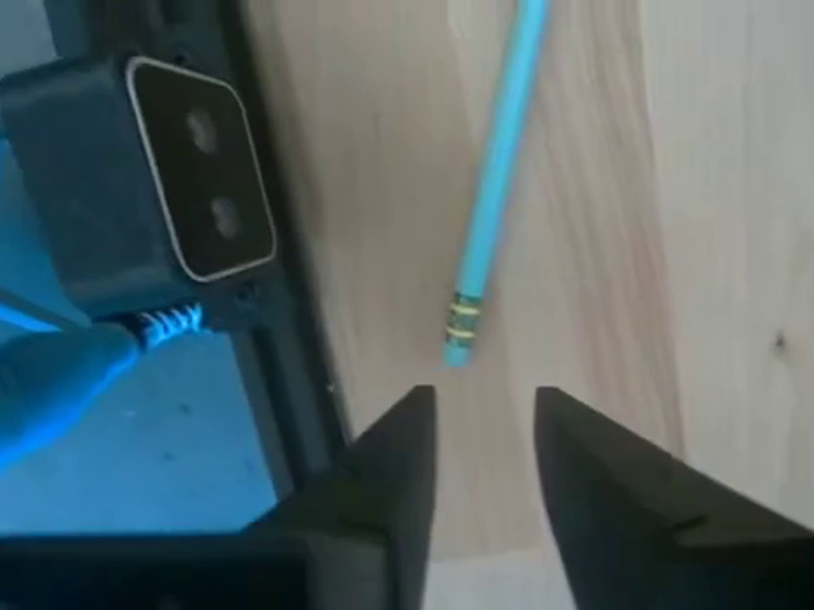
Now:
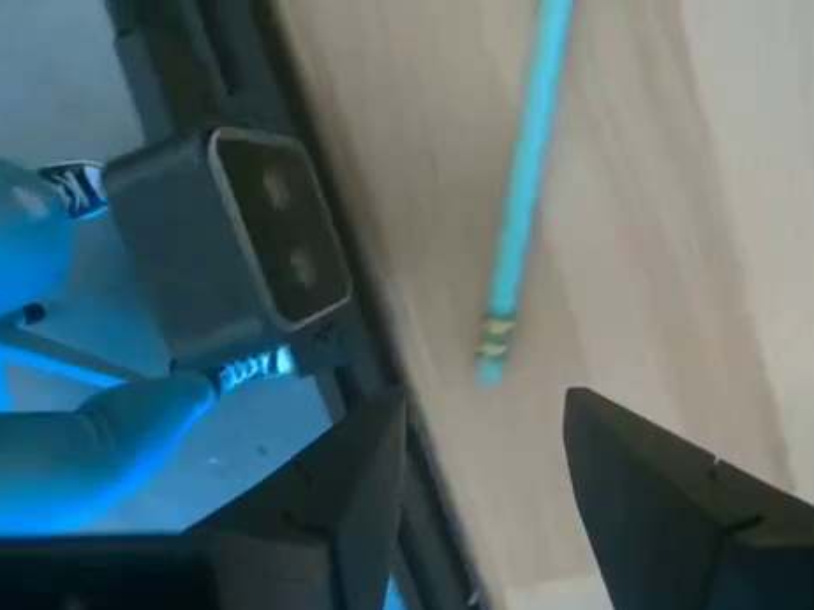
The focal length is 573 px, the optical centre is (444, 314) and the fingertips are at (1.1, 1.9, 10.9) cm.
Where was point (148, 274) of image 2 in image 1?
[44, 205]
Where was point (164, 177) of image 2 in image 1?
[70, 100]
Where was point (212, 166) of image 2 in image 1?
[129, 94]
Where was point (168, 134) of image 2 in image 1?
[81, 54]
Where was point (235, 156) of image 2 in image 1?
[154, 86]
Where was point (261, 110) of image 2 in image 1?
[198, 49]
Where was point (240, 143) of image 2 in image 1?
[163, 72]
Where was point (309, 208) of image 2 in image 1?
[239, 157]
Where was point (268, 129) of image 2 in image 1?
[203, 71]
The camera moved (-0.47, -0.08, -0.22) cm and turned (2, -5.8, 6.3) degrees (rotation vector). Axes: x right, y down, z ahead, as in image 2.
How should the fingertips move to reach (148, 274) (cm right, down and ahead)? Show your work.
Same point in image 1: (44, 205)
Lens distortion: small, but the shift is too small to rely on once the turn is undone
Depth ≈ 10.6 cm
Right of the camera = (x − centre x) × depth ÷ focal length = (148 − 444) × 10.6 ÷ 573 = -5.5 cm
Down from the camera = (y − centre y) × depth ÷ focal length = (274 − 314) × 10.6 ÷ 573 = -0.7 cm
Offset = (right, down, depth) − fingertips = (-5.5, -0.7, 10.6) − (1.1, 1.9, 10.9) = (-6.6, -2.6, -0.3) cm
Between the fingers? no
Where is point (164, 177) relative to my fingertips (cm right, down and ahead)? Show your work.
Same point in image 1: (70, 100)
Lens distortion: small
With the camera's turn undone = (70, 100) rotated by (-2, 5.8, -6.3) degrees = (133, 170)
Shift in x = 133 − 164 = -31 px
Pixels from centre = 133 − 444 = -311 px
Depth = (focal length × move right − pixels from centre × move ahead) ÷ shift = (573 × (-0.47) − (-311) × (-0.22)) ÷ (-31) = (-269.31 − 68.42) ÷ (-31) = -337.73 ÷ (-31) = 10.9 cm
Right of the camera = (x − centre x) × depth ÷ focal length = (164 − 444) × 10.9 ÷ 573 = -5.3 cm
Down from the camera = (y − centre y) × depth ÷ focal length = (177 − 314) × 10.9 ÷ 573 = -2.6 cm
Offset = (right, down, depth) − fingertips = (-5.3, -2.6, 10.9) − (1.1, 1.9, 10.9) = (-6.4, -4.5, 0.0) cm
Between the fingers? no
